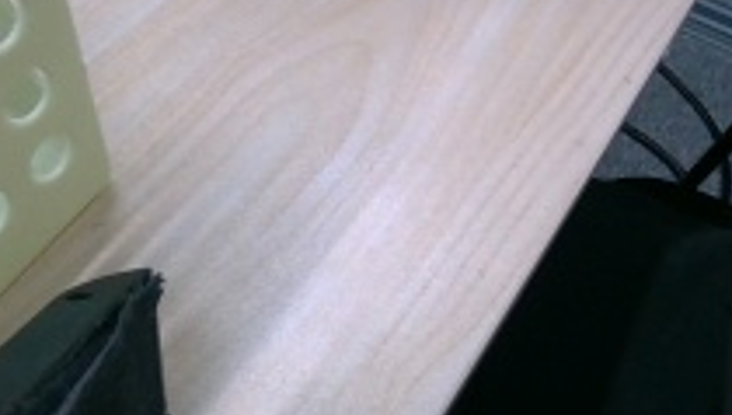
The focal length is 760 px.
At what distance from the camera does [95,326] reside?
80 mm

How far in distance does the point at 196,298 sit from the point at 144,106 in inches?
2.01

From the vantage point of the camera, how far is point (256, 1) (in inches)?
7.66

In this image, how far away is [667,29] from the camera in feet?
0.66

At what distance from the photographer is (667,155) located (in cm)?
104.5

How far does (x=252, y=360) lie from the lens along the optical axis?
5.48 inches

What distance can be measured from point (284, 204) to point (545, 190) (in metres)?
0.06

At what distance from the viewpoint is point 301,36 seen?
0.19 meters

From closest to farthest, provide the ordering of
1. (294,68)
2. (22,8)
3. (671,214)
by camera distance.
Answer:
(22,8), (294,68), (671,214)

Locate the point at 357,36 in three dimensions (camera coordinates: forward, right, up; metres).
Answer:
(0.190, -0.002, 0.042)

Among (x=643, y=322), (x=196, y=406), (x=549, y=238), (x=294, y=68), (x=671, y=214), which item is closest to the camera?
(x=196, y=406)

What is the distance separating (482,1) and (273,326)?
0.351ft

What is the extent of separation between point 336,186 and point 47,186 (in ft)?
0.19

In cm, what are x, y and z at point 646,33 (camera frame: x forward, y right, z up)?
(19.8, 7.3, 4.5)

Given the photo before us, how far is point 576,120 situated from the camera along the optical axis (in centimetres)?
17.9

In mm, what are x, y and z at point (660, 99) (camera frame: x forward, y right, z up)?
(1112, 434, 158)

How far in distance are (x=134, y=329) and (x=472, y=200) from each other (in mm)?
92

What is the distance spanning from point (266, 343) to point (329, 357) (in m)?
0.01

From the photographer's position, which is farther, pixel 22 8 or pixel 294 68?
pixel 294 68

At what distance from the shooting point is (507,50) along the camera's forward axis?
0.19m

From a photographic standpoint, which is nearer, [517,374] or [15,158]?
[15,158]

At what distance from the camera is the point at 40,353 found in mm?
74
